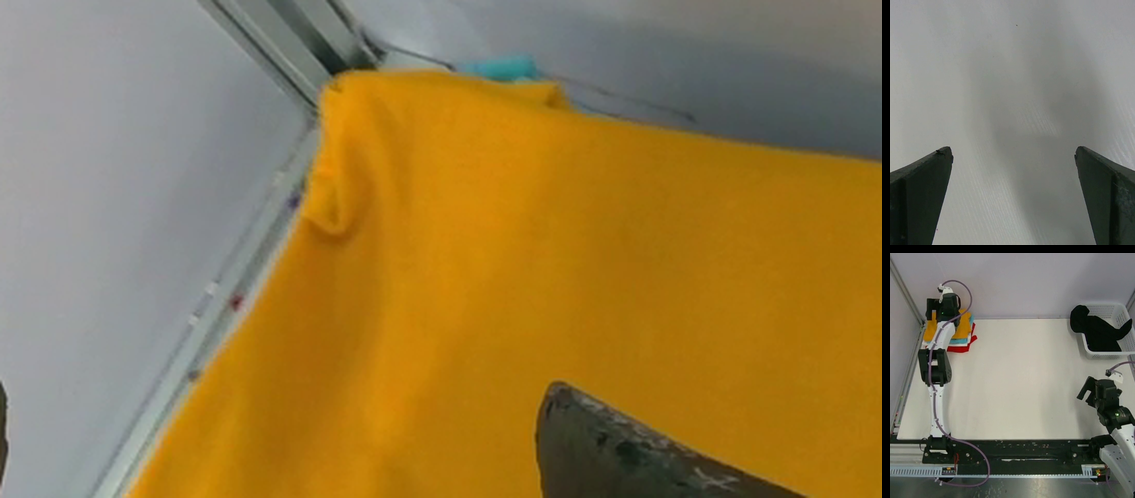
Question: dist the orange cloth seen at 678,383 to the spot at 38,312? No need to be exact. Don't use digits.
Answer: Two hundred thirty-five millimetres.

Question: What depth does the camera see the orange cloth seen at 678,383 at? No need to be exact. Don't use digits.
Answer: Two hundred thirty millimetres.

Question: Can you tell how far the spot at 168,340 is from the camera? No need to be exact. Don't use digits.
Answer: Three hundred eighty-nine millimetres.

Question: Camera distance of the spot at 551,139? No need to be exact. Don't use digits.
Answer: Two hundred sixty-four millimetres.

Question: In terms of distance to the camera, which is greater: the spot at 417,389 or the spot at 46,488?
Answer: The spot at 46,488.

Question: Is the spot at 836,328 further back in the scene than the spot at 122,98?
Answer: Nope.

